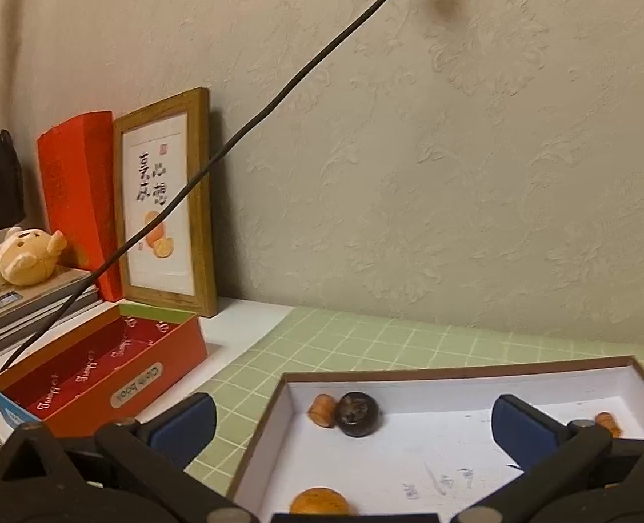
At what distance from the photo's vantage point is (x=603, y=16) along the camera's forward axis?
32.8 centimetres

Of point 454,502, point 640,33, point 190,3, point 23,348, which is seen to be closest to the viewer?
point 454,502

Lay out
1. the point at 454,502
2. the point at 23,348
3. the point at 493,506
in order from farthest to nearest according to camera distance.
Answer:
the point at 23,348, the point at 454,502, the point at 493,506

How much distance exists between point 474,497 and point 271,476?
15.6 centimetres

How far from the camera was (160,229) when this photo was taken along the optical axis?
671mm

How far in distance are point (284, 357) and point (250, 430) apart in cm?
13.0

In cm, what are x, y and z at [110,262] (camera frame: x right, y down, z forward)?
(-21.8, -0.2, 40.0)

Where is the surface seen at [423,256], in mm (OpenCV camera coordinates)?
(128, -7, 529)

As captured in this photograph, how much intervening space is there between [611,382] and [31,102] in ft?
4.649

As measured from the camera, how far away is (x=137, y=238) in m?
0.395

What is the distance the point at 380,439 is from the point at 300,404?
0.275 feet

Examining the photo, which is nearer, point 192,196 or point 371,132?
point 371,132

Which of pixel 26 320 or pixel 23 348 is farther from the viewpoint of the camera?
pixel 26 320

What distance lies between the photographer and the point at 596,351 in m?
0.394

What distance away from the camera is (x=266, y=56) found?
0.553 meters

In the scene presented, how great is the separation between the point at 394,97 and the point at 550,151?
19.4 cm

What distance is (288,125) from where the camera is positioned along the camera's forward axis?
1.875 feet

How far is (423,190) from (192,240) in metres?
0.343

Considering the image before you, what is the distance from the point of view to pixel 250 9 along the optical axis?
1.777ft

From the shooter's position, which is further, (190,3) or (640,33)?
(190,3)

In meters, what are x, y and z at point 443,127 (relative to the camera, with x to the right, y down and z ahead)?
(0.138, -0.159, 0.467)

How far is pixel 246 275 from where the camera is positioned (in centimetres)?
69.5

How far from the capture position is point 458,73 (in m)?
0.438
